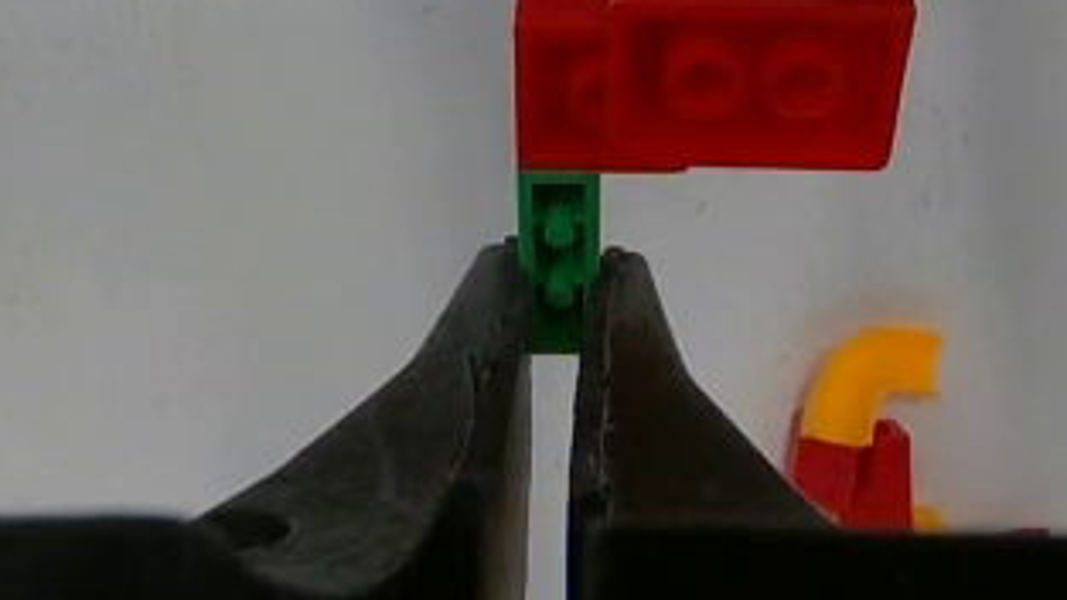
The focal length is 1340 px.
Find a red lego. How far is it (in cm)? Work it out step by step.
Position in the image: (717, 56)
Edges: (516, 57), (908, 57)
Size in pixels = 908 - 516 = 392 px
Actual size ~ 3.3 cm
Depth = focal length * actual size / size in pixels = 1340 * 3.3 / 392 = 11.3 cm
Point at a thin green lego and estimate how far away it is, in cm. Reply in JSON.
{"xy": [560, 243], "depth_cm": 13.1}
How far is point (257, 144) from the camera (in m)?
0.334
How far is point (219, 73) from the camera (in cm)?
33.2
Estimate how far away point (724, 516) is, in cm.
7.7
